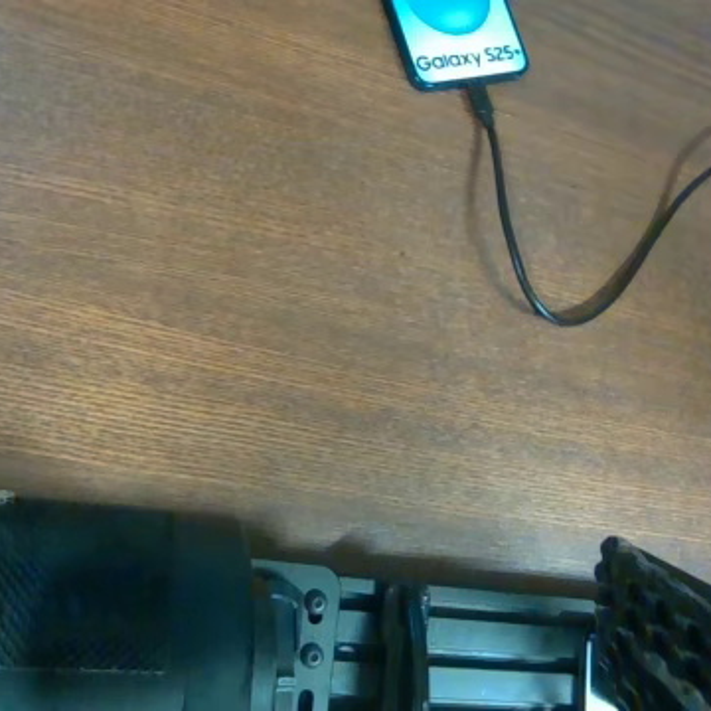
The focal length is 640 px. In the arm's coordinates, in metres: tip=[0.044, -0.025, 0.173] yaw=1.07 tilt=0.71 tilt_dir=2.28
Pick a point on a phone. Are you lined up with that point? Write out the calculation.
Phone: at (459, 38)
Spot straight below the gripper: (167, 521)
Offset right in the image ≈ 0.146 m
Offset up in the image ≈ 0.260 m
Image right, in the arm's axes = (cos(yaw), sin(yaw)) = (cos(1.07), sin(1.07)) = (0.480, 0.877)
Image up, in the arm's axes = (-sin(yaw), cos(yaw)) = (-0.877, 0.480)
Move = offset right × image right + offset up × image up = 0.146 × (0.480, 0.877) + 0.260 × (-0.877, 0.480) = (-0.158, 0.253) m
Goal = tip + move = (0.044, -0.025) + (-0.158, 0.253) = (-0.114, 0.228) m
Distance to move = √((-0.158)² + 0.253²) = 0.298 m
Lined up (within 0.02 m)? 0.298 ≥ 0.02, so no
